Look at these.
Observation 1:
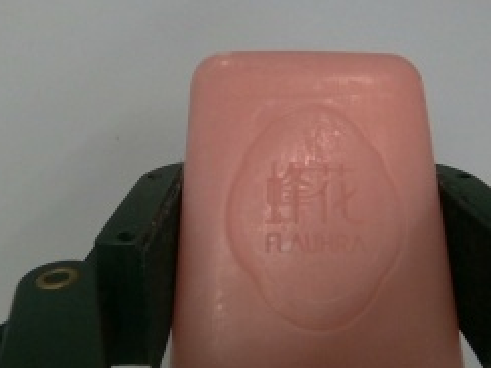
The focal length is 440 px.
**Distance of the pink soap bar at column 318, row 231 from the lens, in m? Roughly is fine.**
0.08m.

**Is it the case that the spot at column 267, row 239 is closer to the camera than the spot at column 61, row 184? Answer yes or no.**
Yes.

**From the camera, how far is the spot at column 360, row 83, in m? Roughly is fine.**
0.08m.

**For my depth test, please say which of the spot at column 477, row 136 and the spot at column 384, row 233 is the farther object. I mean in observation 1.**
The spot at column 477, row 136.

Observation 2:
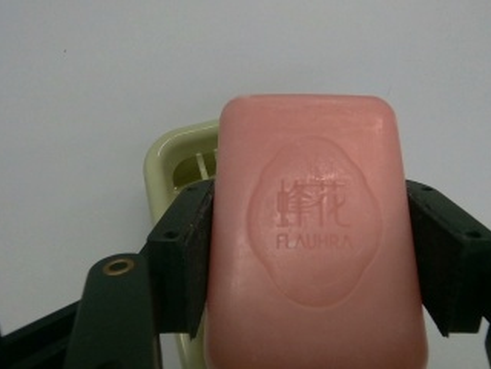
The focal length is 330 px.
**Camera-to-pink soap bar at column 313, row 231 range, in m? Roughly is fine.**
0.07m.

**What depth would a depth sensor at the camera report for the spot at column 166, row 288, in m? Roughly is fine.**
0.07m.

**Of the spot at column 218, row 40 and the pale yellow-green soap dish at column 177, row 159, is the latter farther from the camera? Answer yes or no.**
No.

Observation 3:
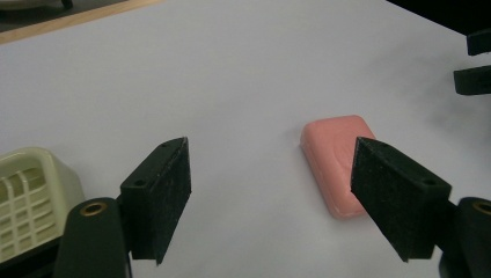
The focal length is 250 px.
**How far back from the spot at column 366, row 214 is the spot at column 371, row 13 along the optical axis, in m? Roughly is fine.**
0.19m.

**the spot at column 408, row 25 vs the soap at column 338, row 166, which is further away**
The spot at column 408, row 25.

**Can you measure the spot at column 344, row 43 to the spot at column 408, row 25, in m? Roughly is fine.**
0.12m.

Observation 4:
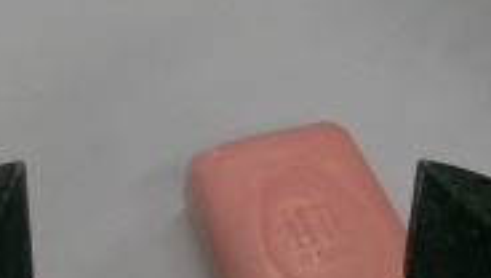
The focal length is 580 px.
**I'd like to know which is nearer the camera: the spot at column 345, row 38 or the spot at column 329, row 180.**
The spot at column 329, row 180.

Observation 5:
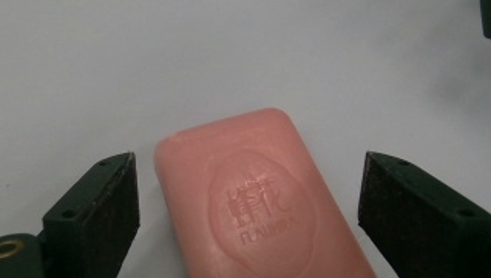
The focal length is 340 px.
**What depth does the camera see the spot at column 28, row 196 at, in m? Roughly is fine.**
0.13m.

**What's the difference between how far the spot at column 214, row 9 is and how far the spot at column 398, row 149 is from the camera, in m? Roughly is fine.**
0.04m.

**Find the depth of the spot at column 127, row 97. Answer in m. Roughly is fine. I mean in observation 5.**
0.16m.

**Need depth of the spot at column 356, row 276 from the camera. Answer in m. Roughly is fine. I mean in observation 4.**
0.15m.

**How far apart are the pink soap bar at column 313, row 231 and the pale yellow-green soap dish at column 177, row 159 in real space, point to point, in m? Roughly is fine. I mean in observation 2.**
0.10m.

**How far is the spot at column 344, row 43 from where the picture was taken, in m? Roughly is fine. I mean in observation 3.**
0.32m.

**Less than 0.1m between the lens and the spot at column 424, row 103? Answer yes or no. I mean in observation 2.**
No.

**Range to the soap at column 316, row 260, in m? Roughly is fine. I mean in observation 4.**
0.15m.

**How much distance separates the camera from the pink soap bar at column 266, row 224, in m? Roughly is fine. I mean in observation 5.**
0.10m.

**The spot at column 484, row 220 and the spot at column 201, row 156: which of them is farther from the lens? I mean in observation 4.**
The spot at column 201, row 156.

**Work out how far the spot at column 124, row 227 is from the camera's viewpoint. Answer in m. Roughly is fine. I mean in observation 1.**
0.07m.

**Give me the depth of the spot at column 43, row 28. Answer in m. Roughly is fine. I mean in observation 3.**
0.33m.

